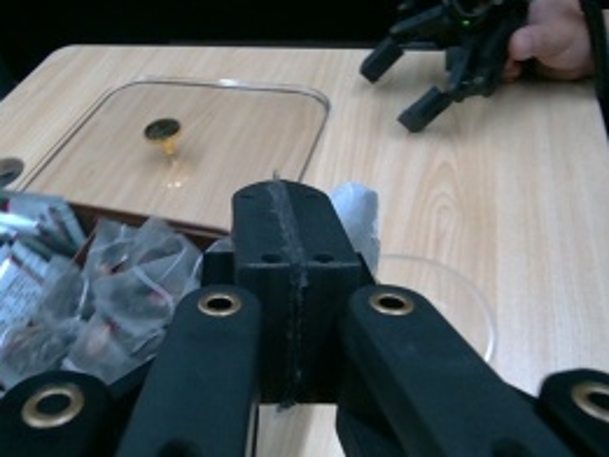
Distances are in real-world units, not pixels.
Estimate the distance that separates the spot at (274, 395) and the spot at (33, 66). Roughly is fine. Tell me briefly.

It's about 1468 millimeters.

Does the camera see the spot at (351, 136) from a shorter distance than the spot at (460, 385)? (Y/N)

N

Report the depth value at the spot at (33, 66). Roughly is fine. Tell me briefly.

About 1281 millimeters from the camera.

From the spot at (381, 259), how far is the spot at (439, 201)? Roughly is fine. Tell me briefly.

It comes to 73 millimeters.

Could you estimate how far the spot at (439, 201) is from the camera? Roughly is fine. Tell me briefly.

About 391 millimeters from the camera.

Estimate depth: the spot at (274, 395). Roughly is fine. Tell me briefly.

Approximately 92 millimeters.

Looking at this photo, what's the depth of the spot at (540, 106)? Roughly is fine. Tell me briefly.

Approximately 468 millimeters.

